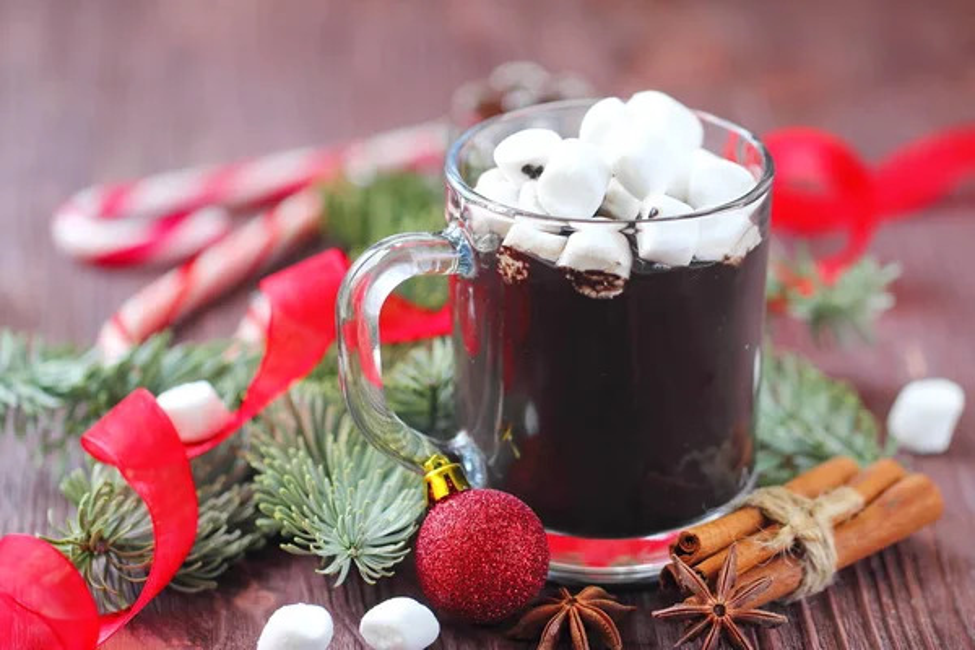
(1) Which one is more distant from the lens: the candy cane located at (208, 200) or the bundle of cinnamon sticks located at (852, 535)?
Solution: The candy cane
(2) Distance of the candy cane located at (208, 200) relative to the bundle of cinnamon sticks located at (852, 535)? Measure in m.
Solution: 0.287 m
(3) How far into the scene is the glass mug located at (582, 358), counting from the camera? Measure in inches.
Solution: 17.9 in
